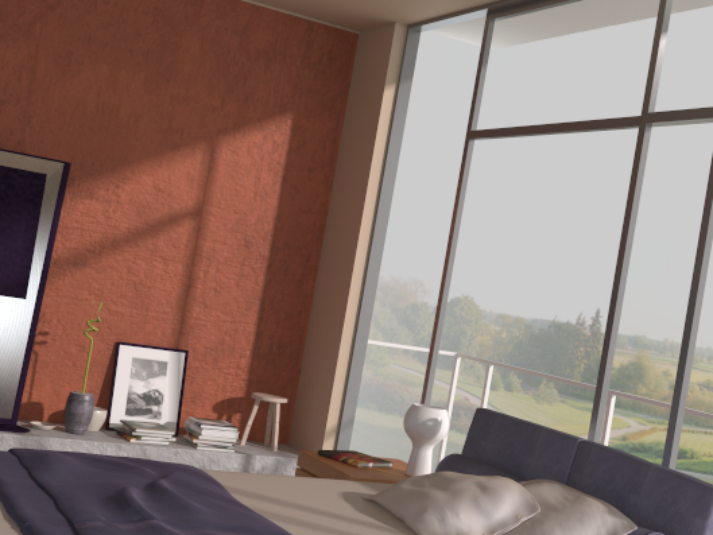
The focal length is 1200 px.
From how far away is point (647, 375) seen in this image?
23642 mm

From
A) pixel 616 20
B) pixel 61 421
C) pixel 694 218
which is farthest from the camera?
pixel 694 218

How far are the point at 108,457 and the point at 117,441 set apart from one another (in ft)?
8.37

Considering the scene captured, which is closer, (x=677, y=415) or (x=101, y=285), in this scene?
(x=677, y=415)

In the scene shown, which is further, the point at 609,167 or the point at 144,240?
the point at 609,167

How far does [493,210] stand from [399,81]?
1703 centimetres

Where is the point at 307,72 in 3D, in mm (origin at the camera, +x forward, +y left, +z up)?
(8199, 324, 1327)

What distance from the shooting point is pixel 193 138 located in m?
7.90

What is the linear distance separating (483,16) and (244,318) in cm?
256

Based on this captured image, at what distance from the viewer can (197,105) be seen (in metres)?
7.90

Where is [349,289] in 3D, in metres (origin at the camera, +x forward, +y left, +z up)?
(7.78, 0.04, -0.14)

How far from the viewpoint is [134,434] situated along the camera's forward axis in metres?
7.35

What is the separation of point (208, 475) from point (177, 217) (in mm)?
3313

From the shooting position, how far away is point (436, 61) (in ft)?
82.5

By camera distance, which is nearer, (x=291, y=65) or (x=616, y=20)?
(x=616, y=20)

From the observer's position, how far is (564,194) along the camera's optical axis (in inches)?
956

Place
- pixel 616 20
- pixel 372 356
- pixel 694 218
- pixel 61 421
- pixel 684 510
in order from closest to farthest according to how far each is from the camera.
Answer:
pixel 684 510
pixel 616 20
pixel 61 421
pixel 694 218
pixel 372 356

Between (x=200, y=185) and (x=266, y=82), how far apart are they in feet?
2.69

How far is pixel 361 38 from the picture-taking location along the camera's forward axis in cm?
827

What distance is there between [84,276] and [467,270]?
17507 mm

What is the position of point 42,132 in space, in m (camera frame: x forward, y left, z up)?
(7.53, 1.90, 0.82)

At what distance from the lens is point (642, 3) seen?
626 centimetres

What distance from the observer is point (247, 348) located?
8.13m
